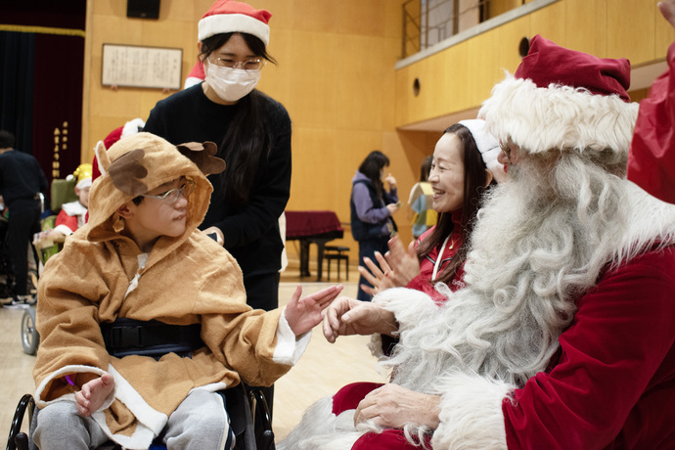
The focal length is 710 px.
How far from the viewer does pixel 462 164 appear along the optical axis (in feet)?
6.81

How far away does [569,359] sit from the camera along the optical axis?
1.27 m

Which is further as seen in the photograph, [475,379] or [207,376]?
[207,376]

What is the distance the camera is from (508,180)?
1577 mm

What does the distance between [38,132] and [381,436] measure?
12.5 m

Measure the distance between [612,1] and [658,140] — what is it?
6558mm

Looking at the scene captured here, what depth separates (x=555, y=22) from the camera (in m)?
7.62

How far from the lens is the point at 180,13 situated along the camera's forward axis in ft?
36.0

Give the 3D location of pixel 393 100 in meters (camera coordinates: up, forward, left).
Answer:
(2.11, 12.02, -0.95)

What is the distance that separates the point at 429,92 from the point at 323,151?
2.08m

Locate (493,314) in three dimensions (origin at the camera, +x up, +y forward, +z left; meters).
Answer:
(-0.18, 1.43, -0.31)

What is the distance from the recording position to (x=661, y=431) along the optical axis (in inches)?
51.9

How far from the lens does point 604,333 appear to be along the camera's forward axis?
124 centimetres

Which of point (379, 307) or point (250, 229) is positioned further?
point (250, 229)

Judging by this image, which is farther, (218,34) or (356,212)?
(356,212)

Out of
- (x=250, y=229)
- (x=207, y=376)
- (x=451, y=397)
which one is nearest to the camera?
(x=451, y=397)

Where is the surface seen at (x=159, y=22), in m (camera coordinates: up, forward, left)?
(3.09, 10.91, 2.72)

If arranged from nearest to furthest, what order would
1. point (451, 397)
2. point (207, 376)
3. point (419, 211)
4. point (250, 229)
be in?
1. point (451, 397)
2. point (207, 376)
3. point (250, 229)
4. point (419, 211)

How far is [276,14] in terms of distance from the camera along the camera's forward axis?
1138cm

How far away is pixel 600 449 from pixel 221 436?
2.53ft

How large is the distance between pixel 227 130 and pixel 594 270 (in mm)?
1316

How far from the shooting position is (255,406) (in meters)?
1.85

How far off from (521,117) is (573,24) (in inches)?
258
